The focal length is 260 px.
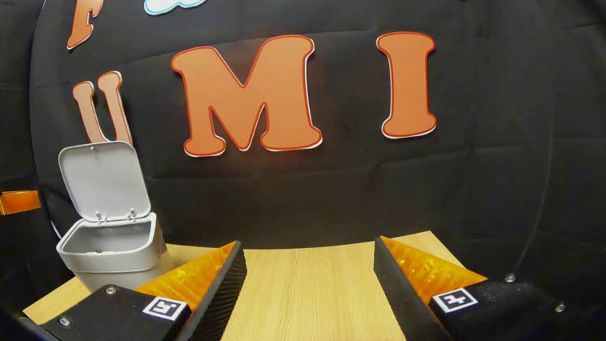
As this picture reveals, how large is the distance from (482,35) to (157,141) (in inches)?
40.15

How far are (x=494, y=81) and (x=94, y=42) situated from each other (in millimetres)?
1227

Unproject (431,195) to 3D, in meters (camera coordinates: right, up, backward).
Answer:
(0.380, -0.098, -0.700)

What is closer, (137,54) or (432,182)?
(137,54)

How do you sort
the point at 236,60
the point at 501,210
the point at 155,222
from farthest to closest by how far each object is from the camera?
the point at 501,210
the point at 236,60
the point at 155,222

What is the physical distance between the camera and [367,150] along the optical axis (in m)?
0.65

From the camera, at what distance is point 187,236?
74.1cm

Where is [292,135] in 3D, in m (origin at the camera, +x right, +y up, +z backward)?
(-0.025, 0.096, -0.620)

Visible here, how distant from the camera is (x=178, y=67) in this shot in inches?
21.70

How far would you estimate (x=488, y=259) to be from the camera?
0.79m

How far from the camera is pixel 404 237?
75.7cm

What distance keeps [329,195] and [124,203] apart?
19.93 inches

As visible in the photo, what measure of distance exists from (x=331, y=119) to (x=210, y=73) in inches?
12.99

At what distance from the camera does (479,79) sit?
0.58 m

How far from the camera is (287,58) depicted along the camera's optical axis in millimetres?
554

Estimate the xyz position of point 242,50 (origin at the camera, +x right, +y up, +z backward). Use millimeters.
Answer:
(-150, 328, -548)

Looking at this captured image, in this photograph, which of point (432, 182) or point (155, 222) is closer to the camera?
point (155, 222)

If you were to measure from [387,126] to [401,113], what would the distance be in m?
0.05

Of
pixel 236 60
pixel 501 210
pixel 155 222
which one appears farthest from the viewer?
pixel 501 210

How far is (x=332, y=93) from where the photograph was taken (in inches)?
23.35

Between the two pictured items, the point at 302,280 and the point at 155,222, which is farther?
the point at 302,280

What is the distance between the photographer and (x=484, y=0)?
48.5 cm

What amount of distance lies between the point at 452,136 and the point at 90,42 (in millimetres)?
1122
